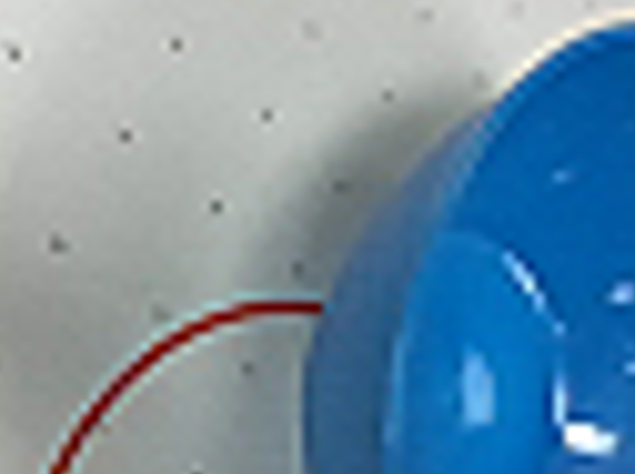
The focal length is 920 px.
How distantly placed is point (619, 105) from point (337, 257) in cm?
7.0

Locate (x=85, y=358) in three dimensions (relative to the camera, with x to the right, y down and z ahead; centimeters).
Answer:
(-4.3, 2.3, 17.0)

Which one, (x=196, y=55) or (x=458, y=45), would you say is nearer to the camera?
(x=196, y=55)

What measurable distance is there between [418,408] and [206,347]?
0.203 feet

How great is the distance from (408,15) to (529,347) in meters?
0.092

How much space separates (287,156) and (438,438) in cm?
8.1

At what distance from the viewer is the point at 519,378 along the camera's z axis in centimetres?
24.1

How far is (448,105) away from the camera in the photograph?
0.236 metres

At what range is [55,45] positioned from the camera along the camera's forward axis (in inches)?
6.73

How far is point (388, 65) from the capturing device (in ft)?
0.732

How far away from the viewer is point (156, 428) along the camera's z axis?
0.178 metres

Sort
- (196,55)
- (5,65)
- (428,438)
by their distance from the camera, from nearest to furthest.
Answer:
1. (5,65)
2. (196,55)
3. (428,438)

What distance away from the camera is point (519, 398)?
241 millimetres

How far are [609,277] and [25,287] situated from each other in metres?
0.148

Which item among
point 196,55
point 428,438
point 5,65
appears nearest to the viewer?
point 5,65

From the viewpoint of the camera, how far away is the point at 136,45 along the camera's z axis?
181mm

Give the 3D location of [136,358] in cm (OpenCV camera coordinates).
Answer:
(-3.5, 2.4, 17.7)

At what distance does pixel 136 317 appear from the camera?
0.178 meters

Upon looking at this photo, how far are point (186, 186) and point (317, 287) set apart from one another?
0.131 feet

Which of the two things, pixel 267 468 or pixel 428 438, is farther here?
pixel 428 438

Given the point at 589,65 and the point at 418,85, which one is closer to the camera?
the point at 589,65

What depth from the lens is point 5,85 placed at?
0.164 metres

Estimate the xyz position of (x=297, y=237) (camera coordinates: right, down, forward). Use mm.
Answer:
(-4, 0, 204)
